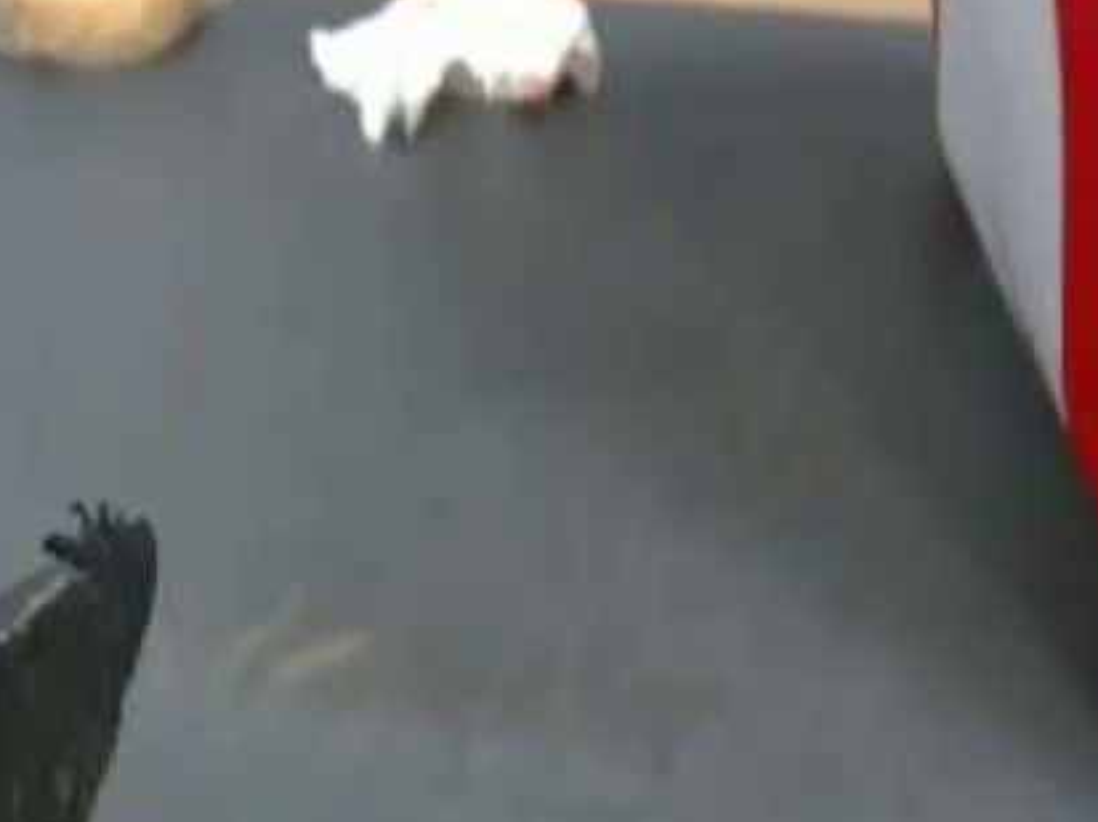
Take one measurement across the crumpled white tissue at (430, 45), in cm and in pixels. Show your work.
Real size ~ 10.2 cm
Endpoints: (317, 75), (585, 6)
Size in the image = sqrt((585 - 317)**2 + (75 - 6)**2) = 277 px
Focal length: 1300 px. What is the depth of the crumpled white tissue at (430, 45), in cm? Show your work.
Depth = focal length * real size / size in the image = 1300 * 10.2 / 277 = 47.9 cm
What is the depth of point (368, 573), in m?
0.28
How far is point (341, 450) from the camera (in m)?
0.32
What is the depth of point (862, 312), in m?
0.36
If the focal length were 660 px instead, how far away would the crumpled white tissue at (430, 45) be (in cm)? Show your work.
Depth = focal length * real size / size in the image = 660 * 10.2 / 277 = 24.3 cm
